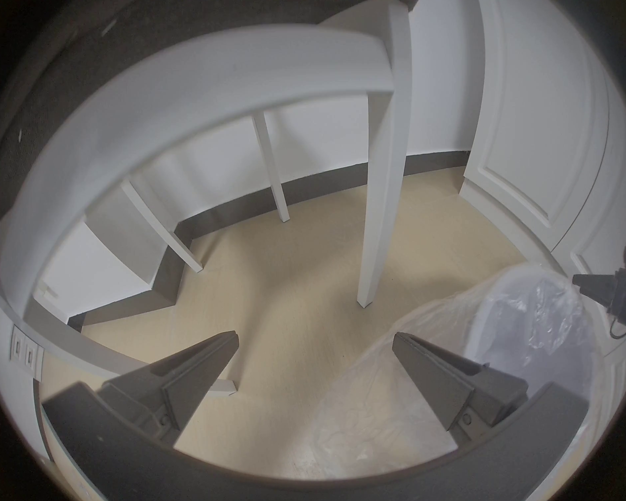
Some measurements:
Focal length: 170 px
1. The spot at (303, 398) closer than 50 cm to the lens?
yes
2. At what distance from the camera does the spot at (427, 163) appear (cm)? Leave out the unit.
64.0
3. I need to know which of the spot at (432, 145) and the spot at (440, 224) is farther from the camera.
spot at (432, 145)
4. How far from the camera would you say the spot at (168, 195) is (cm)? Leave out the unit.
45.4
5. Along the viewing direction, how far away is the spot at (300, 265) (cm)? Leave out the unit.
44.3
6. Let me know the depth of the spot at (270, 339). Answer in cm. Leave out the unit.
33.0
